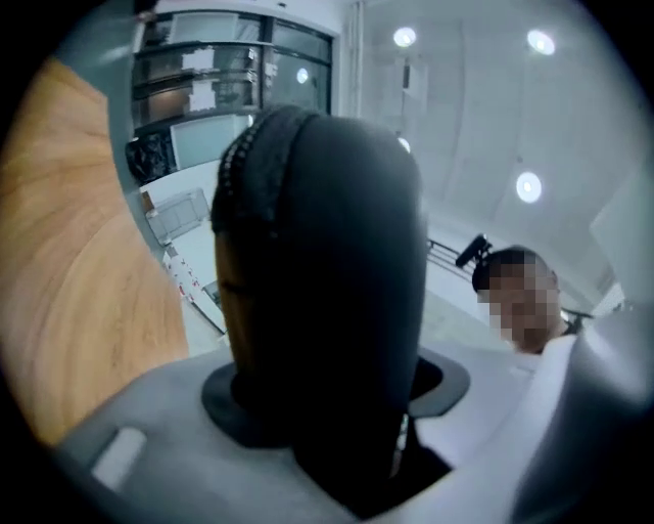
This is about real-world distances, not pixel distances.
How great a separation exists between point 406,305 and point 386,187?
3.6 cm

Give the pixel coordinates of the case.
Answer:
(327, 277)

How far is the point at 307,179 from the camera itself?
47 millimetres

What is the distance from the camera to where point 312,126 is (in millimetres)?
48

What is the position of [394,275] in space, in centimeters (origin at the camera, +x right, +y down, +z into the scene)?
(1.8, 0.5, 4.4)

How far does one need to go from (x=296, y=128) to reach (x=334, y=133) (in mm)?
15

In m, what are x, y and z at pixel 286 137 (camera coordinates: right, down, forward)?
(-0.018, -0.045, 0.047)

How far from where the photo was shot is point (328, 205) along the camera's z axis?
4.7 cm

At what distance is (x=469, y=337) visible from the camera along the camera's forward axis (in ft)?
3.838

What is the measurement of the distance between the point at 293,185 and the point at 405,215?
0.120ft

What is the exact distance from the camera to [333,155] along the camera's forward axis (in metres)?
0.047

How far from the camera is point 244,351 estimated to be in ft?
0.146

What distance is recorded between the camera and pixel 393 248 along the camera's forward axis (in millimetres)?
43

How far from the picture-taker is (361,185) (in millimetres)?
41
